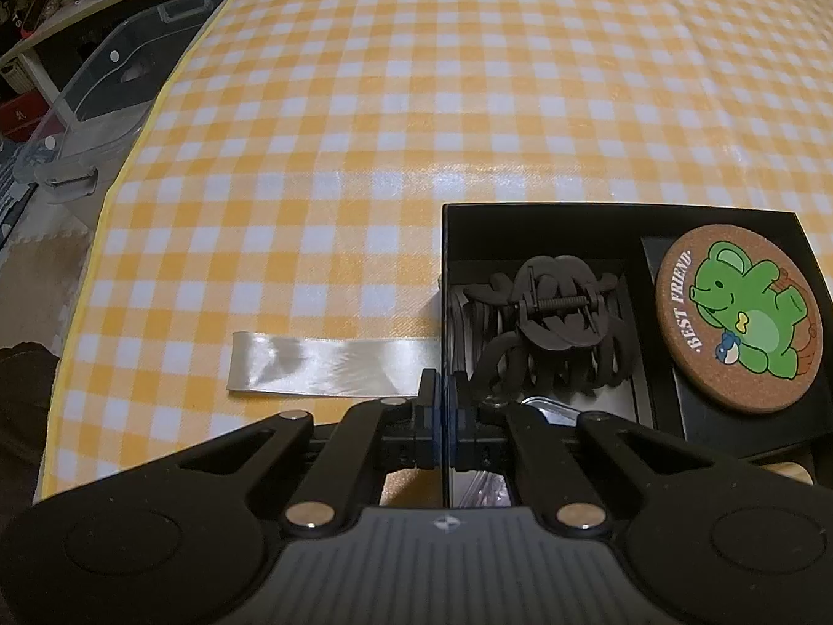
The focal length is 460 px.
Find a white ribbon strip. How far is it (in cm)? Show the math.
Location: (330, 365)
Endpoints: (332, 398), (334, 338)
Apparent size = √((334 − 332)² + (398 − 338)²) = 60 px
Actual size ≈ 3.1 cm
Distance = focal length × actual size / apparent size = 460 × 3.1 / 60 = 23.8 cm
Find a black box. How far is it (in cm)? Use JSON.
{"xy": [630, 218], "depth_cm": 20.6}
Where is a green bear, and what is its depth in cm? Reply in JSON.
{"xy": [738, 316], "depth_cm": 17.8}
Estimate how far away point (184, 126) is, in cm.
31.4
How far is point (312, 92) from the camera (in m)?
0.33
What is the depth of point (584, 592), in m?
0.04
